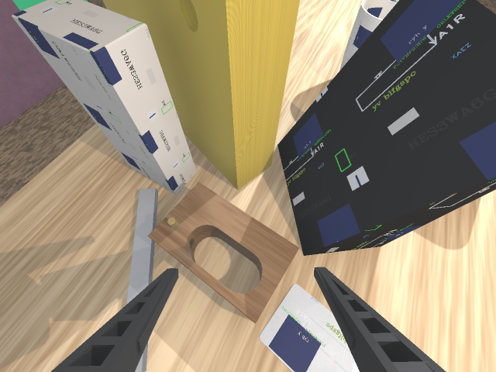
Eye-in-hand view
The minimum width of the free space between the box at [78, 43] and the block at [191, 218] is 2.7 cm.
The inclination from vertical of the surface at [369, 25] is 0 deg.
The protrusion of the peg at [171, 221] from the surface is 1.2 cm.
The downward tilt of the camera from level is 60 deg.
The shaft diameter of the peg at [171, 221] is 0.6 cm.
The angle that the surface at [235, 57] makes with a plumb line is 0 deg.
